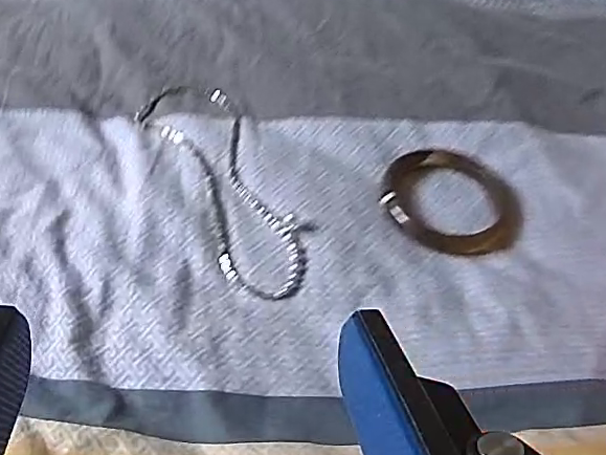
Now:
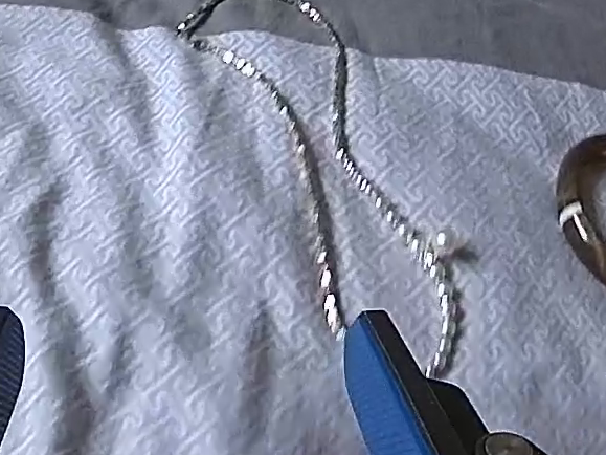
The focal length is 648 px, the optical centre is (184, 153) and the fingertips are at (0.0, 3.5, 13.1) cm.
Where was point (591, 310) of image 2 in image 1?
[402, 256]
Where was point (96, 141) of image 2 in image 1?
[87, 185]
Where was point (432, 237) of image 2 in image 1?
[286, 219]
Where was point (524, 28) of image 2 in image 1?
[367, 90]
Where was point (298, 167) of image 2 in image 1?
[206, 189]
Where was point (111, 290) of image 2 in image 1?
[99, 259]
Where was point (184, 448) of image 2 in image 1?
[143, 336]
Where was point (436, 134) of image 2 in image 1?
[296, 163]
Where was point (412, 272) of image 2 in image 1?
[275, 239]
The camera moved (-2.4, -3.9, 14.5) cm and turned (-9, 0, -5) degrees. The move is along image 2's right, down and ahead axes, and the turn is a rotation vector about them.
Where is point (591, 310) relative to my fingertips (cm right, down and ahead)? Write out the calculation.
Same point in image 1: (402, 256)
Lens distortion: too large to triangulate
Estimated depth ~ 17.6 cm
Right of the camera ~ 13.2 cm
Down from the camera ~ 5.1 cm
Offset = (right, down, depth) - fingertips = (13.2, 5.1, 17.6) - (0.0, 3.5, 13.1) = (13.2, 1.6, 4.5) cm
Between the fingers? no
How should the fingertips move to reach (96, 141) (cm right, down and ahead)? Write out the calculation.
Same point in image 1: (87, 185)
Lens distortion: small
Corrected for the turn = (87, 185) rotated by (9, 0, 5) degrees = (88, 74)
Disparity in y = 74 - 141 = -67 px
Pixels from centre = 74 - 153 = -79 px
Depth = (focal length * move down - pixels from centre * move ahead) / disparity = (648 * (-3.9) - (-79) * 14.5) / (-67) = (-2527.2 - (-1145.5)) / (-67) = -1381.7 / (-67) = 20.6 cm
Right of the camera = (x - centre x) * depth / focal length = (96 - 184) * 20.6 / 648 = -2.8 cm
Down from the camera = (y - centre y) * depth / focal length = (141 - 153) * 20.6 / 648 = -0.4 cm
Offset = (right, down, depth) - fingertips = (-2.8, -0.4, 20.6) - (0.0, 3.5, 13.1) = (-2.8, -3.9, 7.5) cm
Between the fingers? no
